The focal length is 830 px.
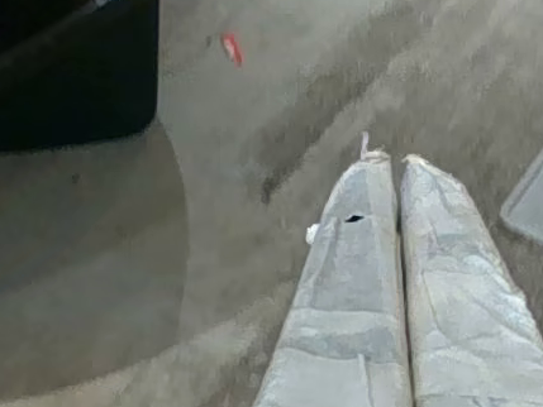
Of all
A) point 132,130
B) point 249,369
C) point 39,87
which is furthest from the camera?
point 132,130

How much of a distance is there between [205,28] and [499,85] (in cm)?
42.2

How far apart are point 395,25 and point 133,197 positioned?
469mm

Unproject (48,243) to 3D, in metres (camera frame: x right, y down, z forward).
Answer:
(-0.253, 0.047, 0.941)

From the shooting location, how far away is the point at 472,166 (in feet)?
3.249

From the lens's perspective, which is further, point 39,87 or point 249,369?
point 39,87

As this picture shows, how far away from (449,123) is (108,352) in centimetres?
51.4

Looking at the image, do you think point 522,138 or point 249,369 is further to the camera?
point 522,138

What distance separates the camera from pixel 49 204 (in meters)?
0.978

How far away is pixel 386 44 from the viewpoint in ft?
3.778

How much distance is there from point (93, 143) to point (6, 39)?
56.1 cm

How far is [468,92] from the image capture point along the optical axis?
1085mm

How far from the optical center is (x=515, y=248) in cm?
91.1

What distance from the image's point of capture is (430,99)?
3.530 ft

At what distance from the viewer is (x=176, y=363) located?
0.834m

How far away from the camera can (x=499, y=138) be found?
1.028m

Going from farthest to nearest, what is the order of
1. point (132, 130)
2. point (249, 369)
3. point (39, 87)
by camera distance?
point (132, 130) > point (39, 87) > point (249, 369)

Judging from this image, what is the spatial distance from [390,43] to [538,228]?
1.209 ft

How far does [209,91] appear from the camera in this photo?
1.098 m

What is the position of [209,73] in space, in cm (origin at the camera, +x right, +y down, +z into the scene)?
(-8.4, -17.4, 112.0)

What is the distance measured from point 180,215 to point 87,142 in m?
0.169

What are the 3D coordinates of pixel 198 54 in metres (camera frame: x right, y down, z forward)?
(-0.102, -0.205, 1.149)

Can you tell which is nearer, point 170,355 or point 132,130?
point 170,355
